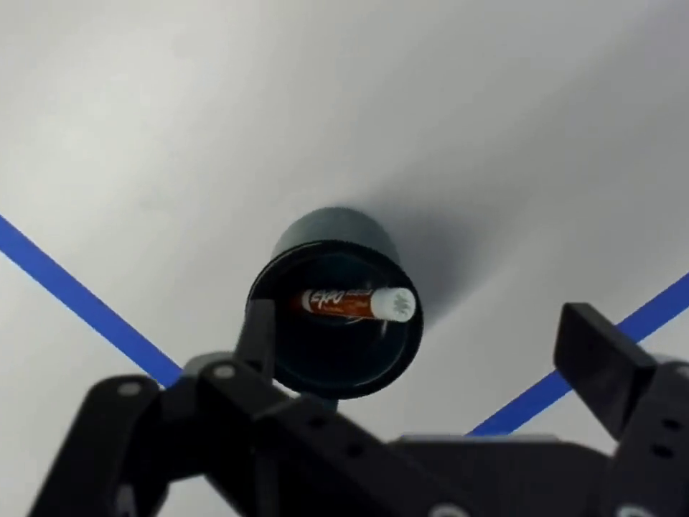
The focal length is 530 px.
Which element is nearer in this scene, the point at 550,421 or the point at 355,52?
the point at 355,52

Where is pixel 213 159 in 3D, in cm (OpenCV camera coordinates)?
(-9.2, -7.0, 36.5)

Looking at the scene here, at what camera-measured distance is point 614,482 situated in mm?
77

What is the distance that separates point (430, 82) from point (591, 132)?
0.113 meters

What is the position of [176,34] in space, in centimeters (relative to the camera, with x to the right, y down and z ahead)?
(-10.9, -14.5, 33.7)

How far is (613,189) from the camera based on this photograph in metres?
0.375

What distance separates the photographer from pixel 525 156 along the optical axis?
36.7 centimetres

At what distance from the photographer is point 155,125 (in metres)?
0.356

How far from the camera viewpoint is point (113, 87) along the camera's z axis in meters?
0.348

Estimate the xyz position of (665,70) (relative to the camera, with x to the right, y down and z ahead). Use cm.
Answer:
(20.5, -12.0, 35.0)

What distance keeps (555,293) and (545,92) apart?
145mm

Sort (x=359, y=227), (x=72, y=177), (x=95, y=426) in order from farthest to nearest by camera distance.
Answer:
1. (x=72, y=177)
2. (x=359, y=227)
3. (x=95, y=426)

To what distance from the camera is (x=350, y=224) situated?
0.336m

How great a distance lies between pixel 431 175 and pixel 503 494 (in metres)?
0.303

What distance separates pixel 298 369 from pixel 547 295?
201mm

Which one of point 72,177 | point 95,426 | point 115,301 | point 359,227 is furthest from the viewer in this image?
point 115,301

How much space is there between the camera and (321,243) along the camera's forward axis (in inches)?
11.49

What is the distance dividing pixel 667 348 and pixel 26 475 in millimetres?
546

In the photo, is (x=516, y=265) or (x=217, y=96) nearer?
(x=217, y=96)

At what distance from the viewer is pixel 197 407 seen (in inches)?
4.32

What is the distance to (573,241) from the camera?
387 millimetres

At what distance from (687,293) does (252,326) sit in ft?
1.246

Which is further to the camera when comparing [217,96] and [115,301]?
[115,301]
